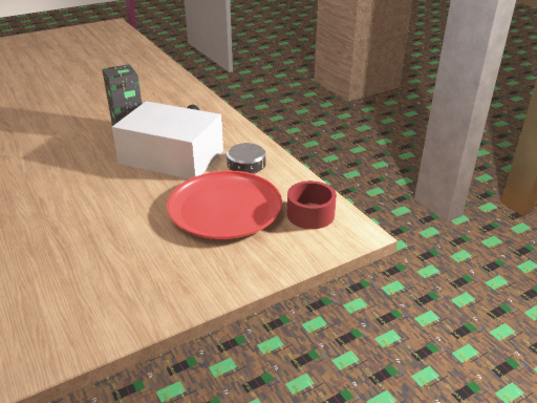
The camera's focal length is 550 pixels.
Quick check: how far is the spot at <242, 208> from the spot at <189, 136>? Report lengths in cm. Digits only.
19.0
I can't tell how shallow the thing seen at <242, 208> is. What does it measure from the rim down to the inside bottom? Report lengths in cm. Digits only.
1.7
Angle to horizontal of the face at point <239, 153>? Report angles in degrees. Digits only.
1
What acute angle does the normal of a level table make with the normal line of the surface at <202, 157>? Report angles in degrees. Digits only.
90
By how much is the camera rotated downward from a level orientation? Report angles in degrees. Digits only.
35
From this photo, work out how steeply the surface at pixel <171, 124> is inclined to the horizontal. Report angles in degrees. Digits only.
0
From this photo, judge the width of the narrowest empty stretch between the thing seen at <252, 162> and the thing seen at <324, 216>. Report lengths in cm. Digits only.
13.4
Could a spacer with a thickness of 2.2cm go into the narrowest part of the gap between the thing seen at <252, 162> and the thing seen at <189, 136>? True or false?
True
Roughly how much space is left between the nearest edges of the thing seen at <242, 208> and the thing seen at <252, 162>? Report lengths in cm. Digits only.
1.6
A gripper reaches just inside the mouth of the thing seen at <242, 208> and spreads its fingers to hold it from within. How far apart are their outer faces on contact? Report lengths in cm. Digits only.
21.3
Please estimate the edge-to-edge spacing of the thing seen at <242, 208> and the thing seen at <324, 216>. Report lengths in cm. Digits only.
1.0
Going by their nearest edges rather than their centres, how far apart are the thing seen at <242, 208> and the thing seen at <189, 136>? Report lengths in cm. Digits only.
1.3
